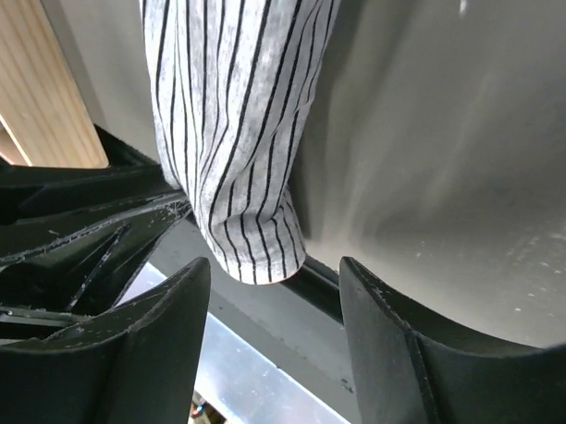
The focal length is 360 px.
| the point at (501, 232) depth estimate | 10.8 centimetres |
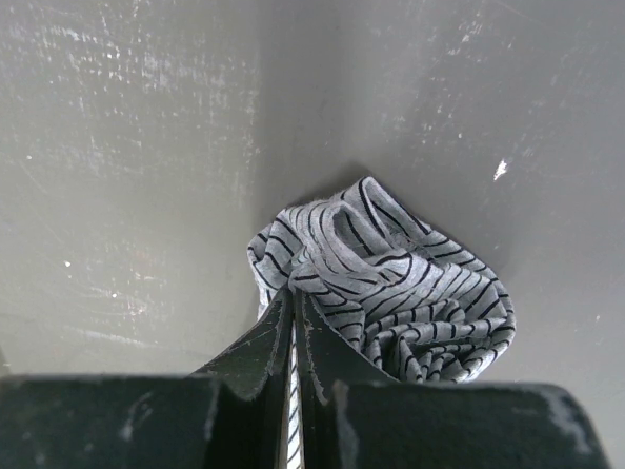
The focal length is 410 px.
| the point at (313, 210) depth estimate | 12.8 centimetres |
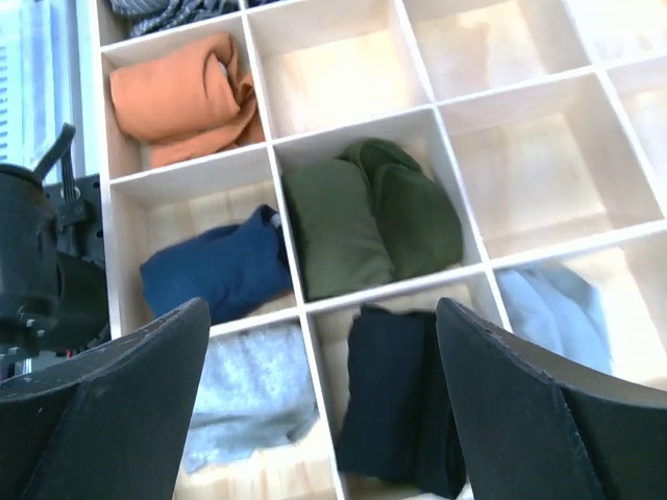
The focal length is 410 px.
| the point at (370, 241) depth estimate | 24.3 centimetres |
